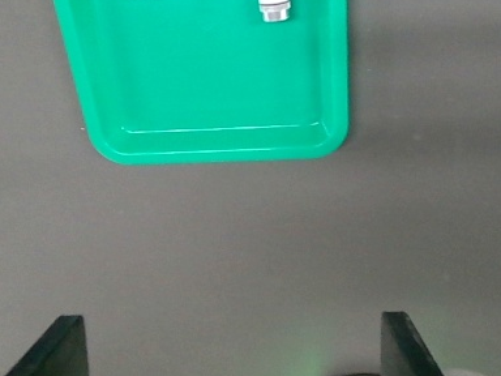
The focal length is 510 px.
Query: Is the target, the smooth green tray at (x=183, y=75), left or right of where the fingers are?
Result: left
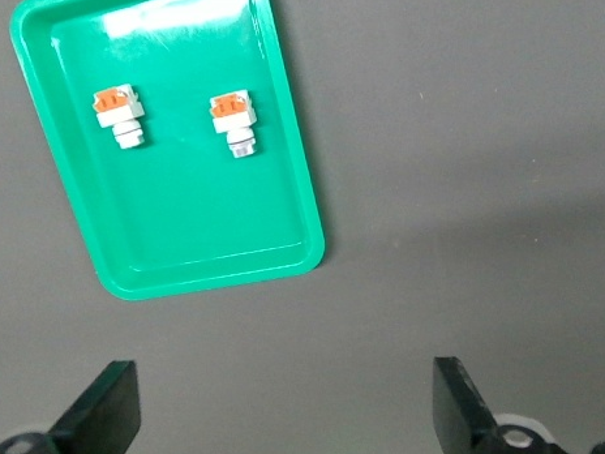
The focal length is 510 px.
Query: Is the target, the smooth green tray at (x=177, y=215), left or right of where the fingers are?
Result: left
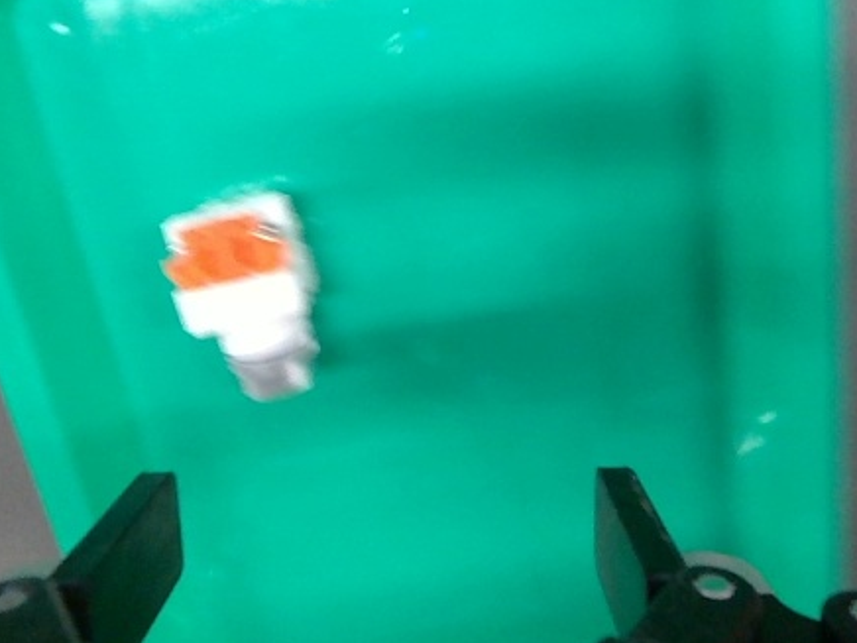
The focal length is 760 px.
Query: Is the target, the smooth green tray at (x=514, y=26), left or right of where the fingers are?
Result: right
